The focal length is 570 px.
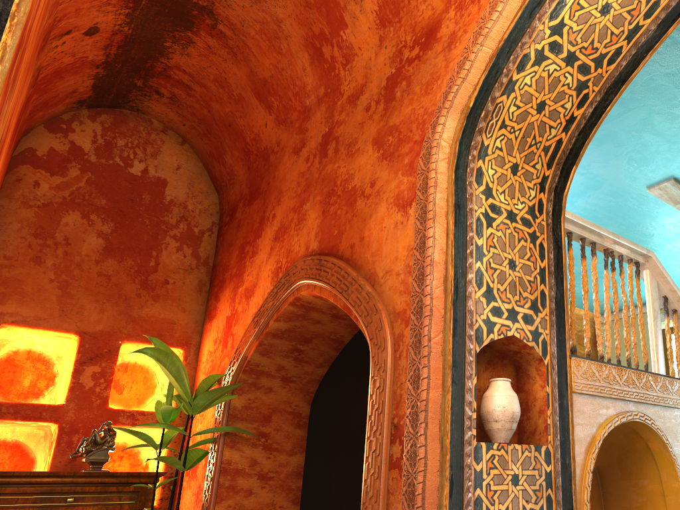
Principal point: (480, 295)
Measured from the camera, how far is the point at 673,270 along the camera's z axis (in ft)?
30.8

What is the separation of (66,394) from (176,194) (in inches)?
96.7

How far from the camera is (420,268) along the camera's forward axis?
135 inches

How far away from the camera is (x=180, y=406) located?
15.6 ft

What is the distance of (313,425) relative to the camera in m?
5.71

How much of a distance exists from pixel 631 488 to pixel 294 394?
3.36m

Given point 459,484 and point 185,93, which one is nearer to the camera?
point 459,484

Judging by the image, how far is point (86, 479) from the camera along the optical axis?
4.98 metres

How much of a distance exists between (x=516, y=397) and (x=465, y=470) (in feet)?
1.94

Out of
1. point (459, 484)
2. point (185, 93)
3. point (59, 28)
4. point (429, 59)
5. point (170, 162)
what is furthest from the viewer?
point (170, 162)

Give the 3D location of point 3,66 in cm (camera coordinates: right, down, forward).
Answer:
(-172, -82, 204)

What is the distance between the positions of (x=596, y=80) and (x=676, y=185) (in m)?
3.07

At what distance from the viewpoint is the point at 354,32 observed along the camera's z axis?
4.65 metres

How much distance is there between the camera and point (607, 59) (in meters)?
3.83

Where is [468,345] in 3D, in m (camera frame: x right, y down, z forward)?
(-0.04, 0.29, 3.28)

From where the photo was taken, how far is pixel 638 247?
4.91 m

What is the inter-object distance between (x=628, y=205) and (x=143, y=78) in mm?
5700

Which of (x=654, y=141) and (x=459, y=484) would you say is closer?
(x=459, y=484)

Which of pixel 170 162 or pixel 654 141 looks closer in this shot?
pixel 654 141

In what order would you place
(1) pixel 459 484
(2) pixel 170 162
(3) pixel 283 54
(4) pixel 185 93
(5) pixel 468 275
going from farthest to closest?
(2) pixel 170 162
(4) pixel 185 93
(3) pixel 283 54
(5) pixel 468 275
(1) pixel 459 484

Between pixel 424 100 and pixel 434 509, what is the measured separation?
8.62 ft

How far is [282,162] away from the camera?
568cm

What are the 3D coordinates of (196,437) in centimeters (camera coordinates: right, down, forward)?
(-287, 147, 585)
